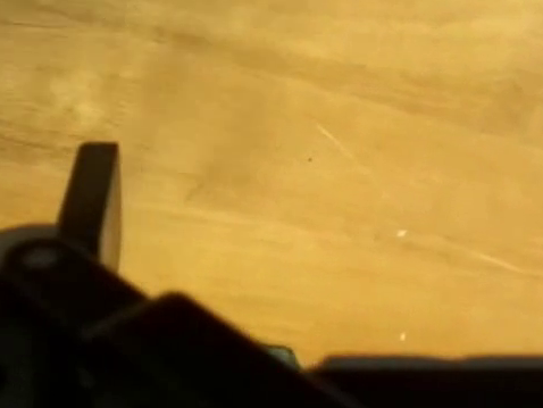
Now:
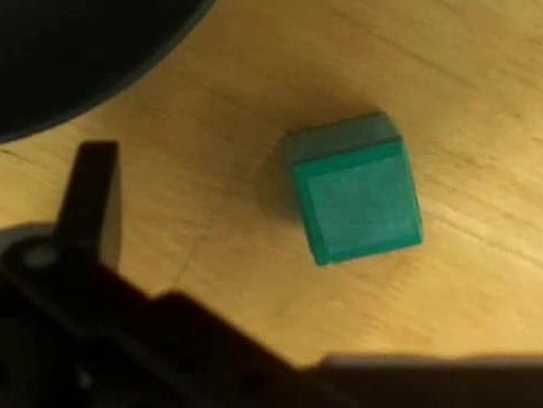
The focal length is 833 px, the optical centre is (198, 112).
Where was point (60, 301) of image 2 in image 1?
on the gripper
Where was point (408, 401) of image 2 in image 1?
on the gripper
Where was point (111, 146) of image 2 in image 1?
on the gripper
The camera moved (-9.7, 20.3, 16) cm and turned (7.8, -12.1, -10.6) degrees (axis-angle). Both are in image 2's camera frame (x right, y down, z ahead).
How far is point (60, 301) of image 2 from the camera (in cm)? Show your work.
Same point in image 1: it moves with the camera, so can't triangulate
Estimated depth ≈ 10.4 cm
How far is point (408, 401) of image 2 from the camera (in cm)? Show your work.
Same point in image 1: it moves with the camera, so can't triangulate
Estimated depth ≈ 8.9 cm
